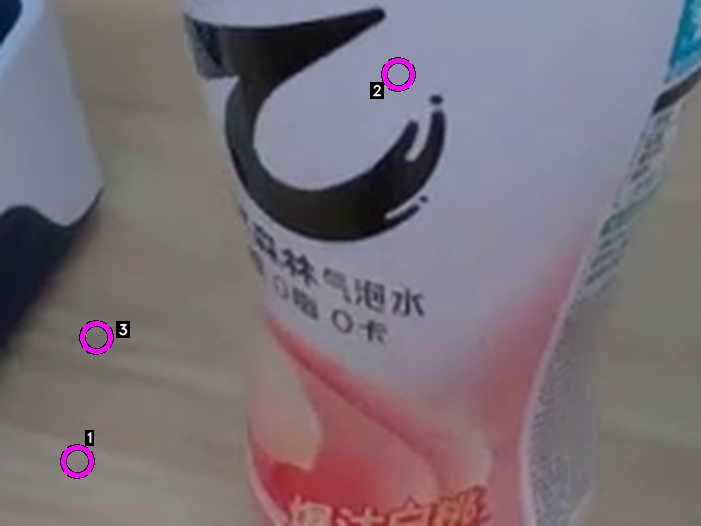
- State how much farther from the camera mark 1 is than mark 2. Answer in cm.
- 13.8 cm.
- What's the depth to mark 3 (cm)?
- 26.7 cm.
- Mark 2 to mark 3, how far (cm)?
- 18.2 cm.
